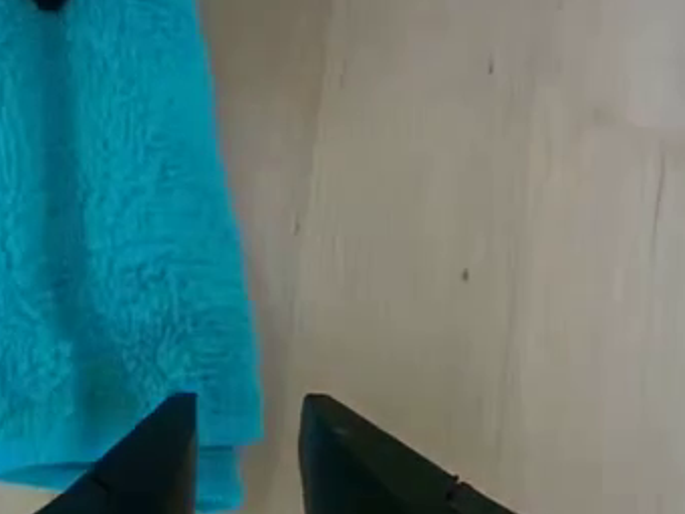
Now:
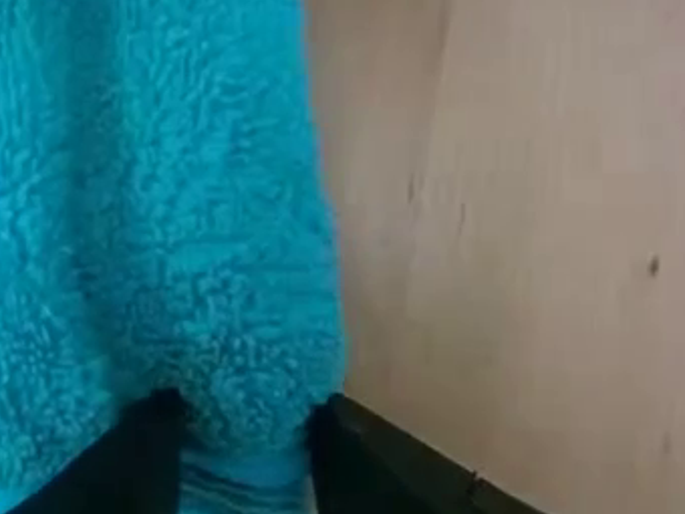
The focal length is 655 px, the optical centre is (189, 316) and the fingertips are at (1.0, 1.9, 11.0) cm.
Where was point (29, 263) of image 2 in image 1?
[13, 270]
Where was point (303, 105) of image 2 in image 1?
[214, 148]
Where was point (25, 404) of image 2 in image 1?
[9, 375]
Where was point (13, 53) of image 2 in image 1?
[2, 122]
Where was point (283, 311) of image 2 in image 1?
[208, 292]
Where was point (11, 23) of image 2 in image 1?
[0, 100]
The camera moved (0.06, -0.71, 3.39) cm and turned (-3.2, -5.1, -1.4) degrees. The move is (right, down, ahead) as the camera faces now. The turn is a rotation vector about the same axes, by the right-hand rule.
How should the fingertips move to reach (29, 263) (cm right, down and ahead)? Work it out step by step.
In image 1: (13, 270)
Lens distortion: small
Corrected for the turn = (13, 270) rotated by (3.2, 5.1, 1.4) degrees = (75, 231)
Parallax in x = 75 - 29 = 46 px
Pixels from centre = 75 - 189 = -114 px
Depth = (focal length · move right - pixels from centre · move ahead) / parallax = (655 · 0.06 - (-114) · 3.39) / 46 = (39.3 - (-386.46)) / 46 = 425.76 / 46 = 9.3 cm
Right of the camera = (x - centre x) · depth / focal length = (29 - 189) · 9.3 / 655 = -2.3 cm
Down from the camera = (y - centre y) · depth / focal length = (263 - 316) · 9.3 / 655 = -0.8 cm
From the fingertips = (right, down, depth) - fingertips = (-2.3, -0.8, 9.3) - (1.0, 1.9, 11.0) = (-3.3, -2.7, -1.7) cm
Would closing now pinch that exact spot? no
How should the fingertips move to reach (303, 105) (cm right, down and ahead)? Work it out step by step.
In image 1: (214, 148)
Lens distortion: small
Corrected for the turn = (214, 148) rotated by (3.2, 5.1, 1.4) degrees = (278, 108)
Parallax in x = 278 - 303 = -25 px
Pixels from centre = 278 - 189 = 89 px
Depth = (focal length · move right - pixels from centre · move ahead) / parallax = (655 · 0.06 - 89 · 3.39) / (-25) = (39.3 - 301.71) / (-25) = -262.41 / (-25) = 10.5 cm
Right of the camera = (x - centre x) · depth / focal length = (303 - 189) · 10.5 / 655 = 1.8 cm
Down from the camera = (y - centre y) · depth / focal length = (105 - 316) · 10.5 / 655 = -3.4 cm
From the fingertips = (right, down, depth) - fingertips = (1.8, -3.4, 10.5) - (1.0, 1.9, 11.0) = (0.8, -5.3, -0.5) cm
Would closing now pinch that exact spot? no
